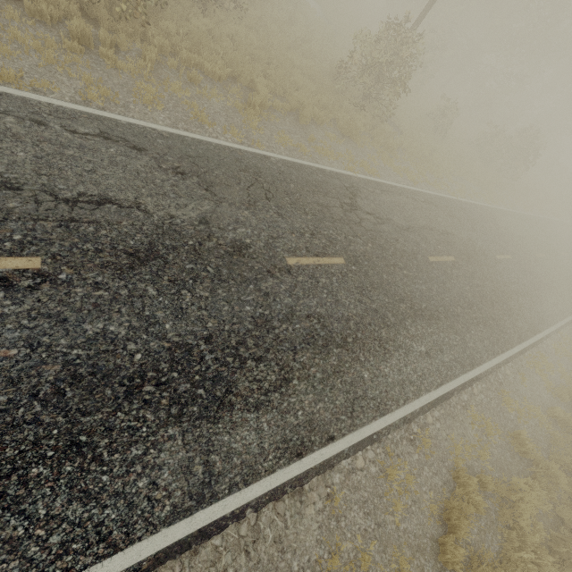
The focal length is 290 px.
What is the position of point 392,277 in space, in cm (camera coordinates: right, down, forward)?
(297, -24, 796)

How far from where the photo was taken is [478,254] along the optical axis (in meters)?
12.0

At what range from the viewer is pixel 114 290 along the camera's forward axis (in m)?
4.17

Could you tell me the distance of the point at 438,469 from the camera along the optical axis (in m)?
5.91

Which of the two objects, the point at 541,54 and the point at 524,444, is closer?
the point at 524,444

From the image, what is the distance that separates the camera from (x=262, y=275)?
18.6ft

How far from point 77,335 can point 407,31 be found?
51.4 feet

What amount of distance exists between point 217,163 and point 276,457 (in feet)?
20.2

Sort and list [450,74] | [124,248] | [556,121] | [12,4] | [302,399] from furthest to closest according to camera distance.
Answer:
1. [556,121]
2. [450,74]
3. [12,4]
4. [302,399]
5. [124,248]

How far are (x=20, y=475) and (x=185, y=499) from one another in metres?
1.74

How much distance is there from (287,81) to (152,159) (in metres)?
7.76

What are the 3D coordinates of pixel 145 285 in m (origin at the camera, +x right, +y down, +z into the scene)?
(-2.18, -0.01, 4.43)

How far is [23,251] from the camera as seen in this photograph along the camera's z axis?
3.83 meters

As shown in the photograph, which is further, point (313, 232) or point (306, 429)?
point (313, 232)

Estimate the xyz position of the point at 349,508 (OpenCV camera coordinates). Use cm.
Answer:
(104, 361, 463)

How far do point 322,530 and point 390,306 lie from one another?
4.84 meters

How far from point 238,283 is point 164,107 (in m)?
5.16

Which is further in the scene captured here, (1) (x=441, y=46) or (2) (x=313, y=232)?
(1) (x=441, y=46)

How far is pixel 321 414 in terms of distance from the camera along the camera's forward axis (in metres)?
4.97

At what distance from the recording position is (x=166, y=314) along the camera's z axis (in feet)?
14.4

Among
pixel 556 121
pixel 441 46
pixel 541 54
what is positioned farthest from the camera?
pixel 556 121

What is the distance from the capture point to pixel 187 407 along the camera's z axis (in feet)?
13.0

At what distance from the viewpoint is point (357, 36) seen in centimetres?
1238
